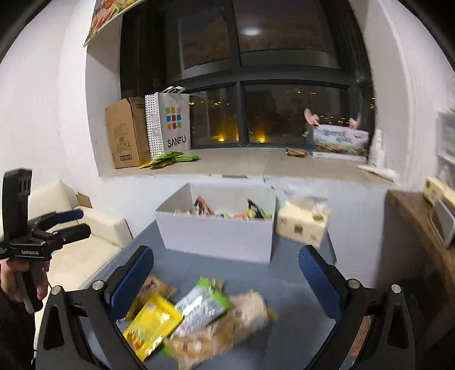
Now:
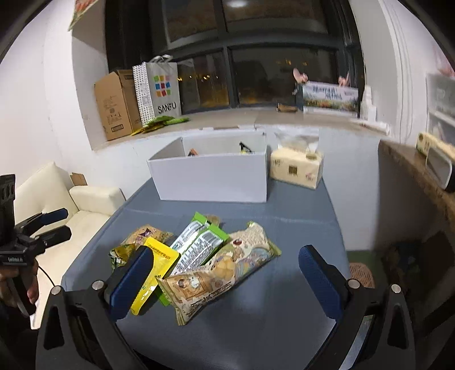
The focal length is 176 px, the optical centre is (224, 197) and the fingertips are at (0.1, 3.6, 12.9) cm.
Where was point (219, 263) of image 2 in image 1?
[220, 332]
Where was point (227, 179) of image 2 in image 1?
[233, 241]
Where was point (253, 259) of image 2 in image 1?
[252, 328]
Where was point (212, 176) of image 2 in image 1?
[218, 237]
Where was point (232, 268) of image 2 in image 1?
[231, 336]
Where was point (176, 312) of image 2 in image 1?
[178, 365]
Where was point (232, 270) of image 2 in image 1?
[231, 337]
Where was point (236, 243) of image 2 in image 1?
[237, 313]
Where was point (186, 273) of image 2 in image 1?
[190, 337]
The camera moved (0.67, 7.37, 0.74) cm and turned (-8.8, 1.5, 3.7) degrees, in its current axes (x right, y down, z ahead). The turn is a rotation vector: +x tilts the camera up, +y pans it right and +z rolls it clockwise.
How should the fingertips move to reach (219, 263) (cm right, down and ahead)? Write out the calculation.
Same point in image 1: (220, 332)
Lens distortion: too large to triangulate
Estimated depth ≈ 21.0 cm
Right of the camera ≈ -0.6 cm
Down from the camera ≈ 8.4 cm
Offset = (right, down, depth) - fingertips = (-0.6, 8.4, 21.0) - (0.1, 3.6, 12.9) = (-0.7, 4.8, 8.1) cm
If I closed now, would that point be between the fingertips? no
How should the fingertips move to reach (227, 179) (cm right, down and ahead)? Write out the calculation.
Same point in image 1: (233, 241)
Lens distortion: small
With the camera's turn undone = (233, 241) rotated by (8.8, -1.5, -3.7) degrees = (230, 213)
Disparity in y = 213 - 179 = 34 px
Pixels from centre = 213 - 197 = 16 px
Depth = (focal length * move down - pixels from centre * move ahead) / disparity = (176 * 7.37 - 16 * 0.74) / 34 = (1297.12 - 11.84) / 34 = 1285.28 / 34 = 37.8 cm
Right of the camera ≈ 0.8 cm
Down from the camera ≈ -3.9 cm
Offset = (right, down, depth) - fingertips = (0.8, -3.9, 37.8) - (0.1, 3.6, 12.9) = (0.7, -7.5, 24.9) cm
If I closed now, would that point be between the fingertips? no
